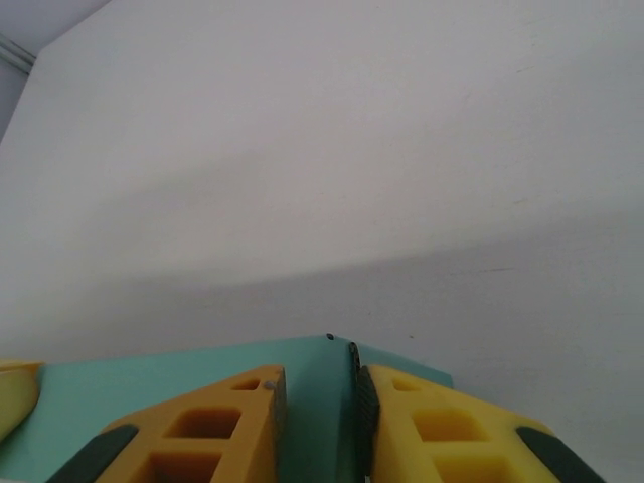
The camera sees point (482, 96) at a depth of 218 millimeters.
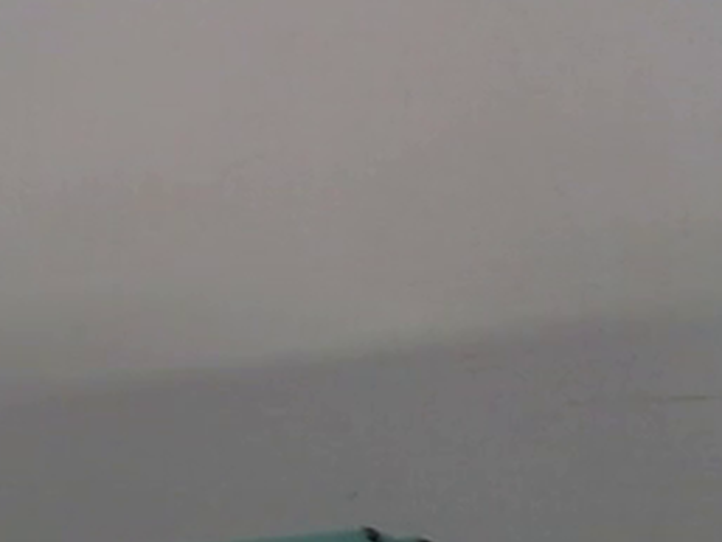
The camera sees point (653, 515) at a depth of 198 millimeters.
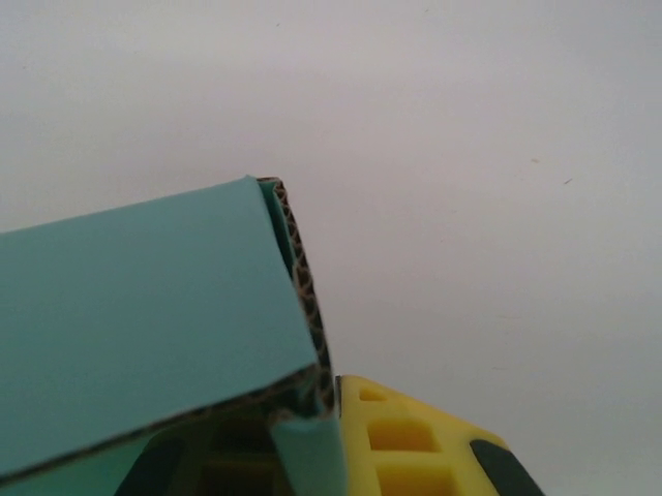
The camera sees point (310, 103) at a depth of 314 millimeters.
